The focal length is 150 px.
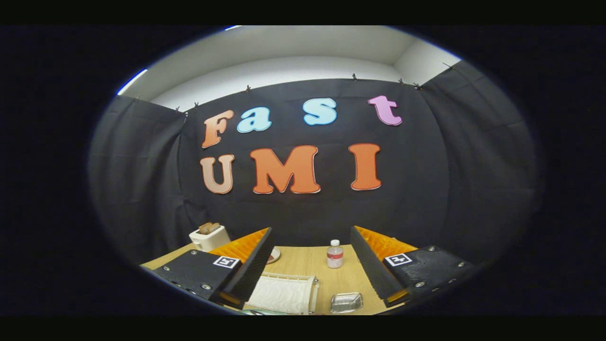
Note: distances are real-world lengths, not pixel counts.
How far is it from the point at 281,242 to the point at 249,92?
3.541 ft

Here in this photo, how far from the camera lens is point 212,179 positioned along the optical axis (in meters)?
0.828

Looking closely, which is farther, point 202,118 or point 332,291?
point 202,118

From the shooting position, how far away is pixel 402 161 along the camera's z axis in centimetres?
74.9

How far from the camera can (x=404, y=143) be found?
29.66 inches

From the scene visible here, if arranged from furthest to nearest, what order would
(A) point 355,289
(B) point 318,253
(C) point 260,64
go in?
(C) point 260,64
(B) point 318,253
(A) point 355,289

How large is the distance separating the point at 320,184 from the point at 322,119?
1.332ft

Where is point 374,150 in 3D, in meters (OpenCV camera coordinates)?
(0.353, -0.157, 0.756)

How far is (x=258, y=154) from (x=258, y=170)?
9.9 cm

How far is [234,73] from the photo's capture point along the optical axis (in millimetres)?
947

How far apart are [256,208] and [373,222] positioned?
622mm

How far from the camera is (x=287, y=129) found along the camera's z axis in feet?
2.646

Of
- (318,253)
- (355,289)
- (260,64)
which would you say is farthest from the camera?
(260,64)

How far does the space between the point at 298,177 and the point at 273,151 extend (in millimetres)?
214

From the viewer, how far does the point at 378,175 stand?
0.748 m

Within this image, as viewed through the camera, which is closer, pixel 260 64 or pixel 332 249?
pixel 332 249

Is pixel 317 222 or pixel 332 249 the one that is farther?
pixel 317 222

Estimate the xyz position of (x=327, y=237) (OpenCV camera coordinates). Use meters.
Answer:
(0.106, 0.359, 0.740)

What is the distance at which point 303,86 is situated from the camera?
81.4cm

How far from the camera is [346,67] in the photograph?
866 millimetres

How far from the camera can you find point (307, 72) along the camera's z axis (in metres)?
0.889

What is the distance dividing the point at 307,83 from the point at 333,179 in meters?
0.704

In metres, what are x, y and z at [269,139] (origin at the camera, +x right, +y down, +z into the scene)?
(-0.209, -0.234, 0.811)
